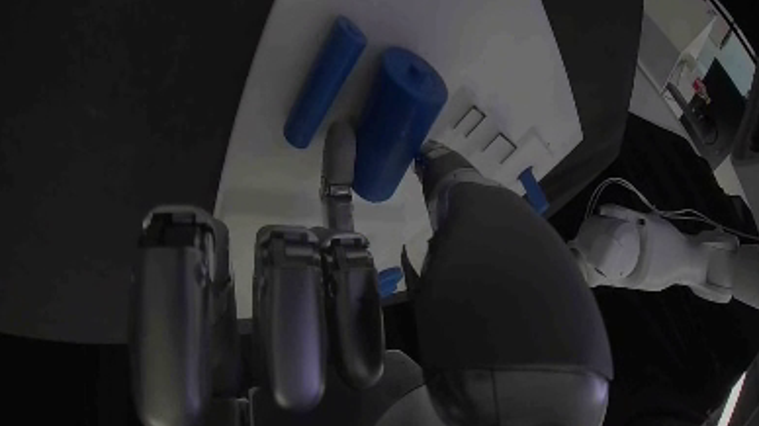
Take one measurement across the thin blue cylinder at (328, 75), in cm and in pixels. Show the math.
Actual size ≈ 4.7 cm
Edges: (293, 146), (353, 25)
Size in the image = sqrt((353 - 293)^2 + (146 - 25)^2) = 135 px
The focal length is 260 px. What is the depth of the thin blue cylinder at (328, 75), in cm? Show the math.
Distance = focal length * actual size / size in the image = 260 * 4.7 / 135 = 9.1 cm
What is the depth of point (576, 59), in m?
0.169
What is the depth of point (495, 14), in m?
0.112
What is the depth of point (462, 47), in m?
0.121
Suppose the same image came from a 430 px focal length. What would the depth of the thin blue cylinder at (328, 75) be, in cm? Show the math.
Distance = focal length * actual size / size in the image = 430 * 4.7 / 135 = 15.0 cm
